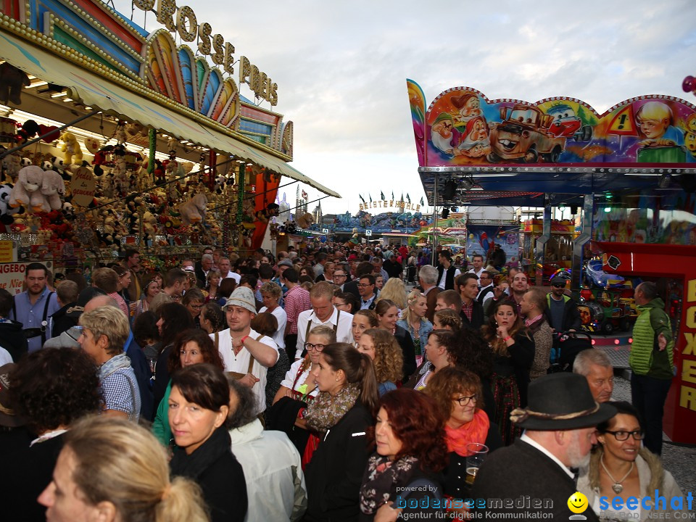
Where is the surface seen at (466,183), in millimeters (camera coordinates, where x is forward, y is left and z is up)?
(11801, -2764, 1800)

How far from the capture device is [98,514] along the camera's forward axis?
1389 mm

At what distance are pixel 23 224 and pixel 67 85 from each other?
3.10 metres

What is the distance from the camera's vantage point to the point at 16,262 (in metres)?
6.21

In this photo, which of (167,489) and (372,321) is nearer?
(167,489)

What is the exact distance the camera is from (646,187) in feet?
40.1

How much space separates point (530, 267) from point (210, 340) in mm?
16347

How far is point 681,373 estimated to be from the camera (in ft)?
18.7

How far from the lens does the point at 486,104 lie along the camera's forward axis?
10208mm

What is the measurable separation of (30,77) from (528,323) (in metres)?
7.84

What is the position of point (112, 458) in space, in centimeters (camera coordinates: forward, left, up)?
(140, 65, -55)

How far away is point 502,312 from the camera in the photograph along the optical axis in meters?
4.25

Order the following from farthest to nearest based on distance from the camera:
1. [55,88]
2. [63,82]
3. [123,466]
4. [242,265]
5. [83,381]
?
1. [242,265]
2. [55,88]
3. [63,82]
4. [83,381]
5. [123,466]

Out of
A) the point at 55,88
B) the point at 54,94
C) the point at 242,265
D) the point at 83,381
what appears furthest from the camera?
the point at 242,265

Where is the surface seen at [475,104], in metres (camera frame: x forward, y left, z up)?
(10.23, -2.57, 3.16)

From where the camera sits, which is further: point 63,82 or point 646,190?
point 646,190

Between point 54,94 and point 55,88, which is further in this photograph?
point 54,94

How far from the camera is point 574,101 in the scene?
10.1 meters

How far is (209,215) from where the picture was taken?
1382 cm

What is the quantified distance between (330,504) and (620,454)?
1484mm

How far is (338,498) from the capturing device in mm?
2523

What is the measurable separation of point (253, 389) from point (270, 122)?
12.9 meters

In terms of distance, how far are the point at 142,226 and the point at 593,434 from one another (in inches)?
381
